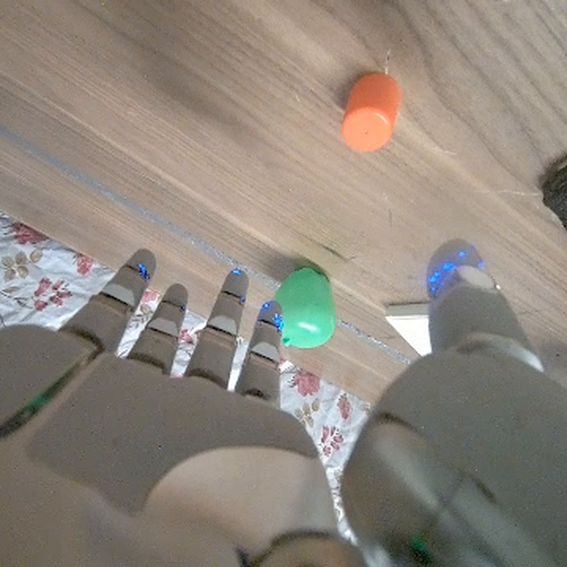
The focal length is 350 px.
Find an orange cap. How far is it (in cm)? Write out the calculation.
Position in the image: (372, 107)
Opposite edges: (346, 106), (396, 117)
Span in pixels = sqrt((396 - 346)**2 + (117 - 106)**2) = 51 px
Physical span ~ 2.4 cm
Distance from the camera = focal length * physical span / span in pixels = 350 * 2.4 / 51 = 16.5 cm
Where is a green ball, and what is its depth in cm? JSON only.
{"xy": [306, 290], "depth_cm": 34.6}
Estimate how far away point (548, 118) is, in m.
0.171
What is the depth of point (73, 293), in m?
0.590
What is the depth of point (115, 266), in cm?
58.8
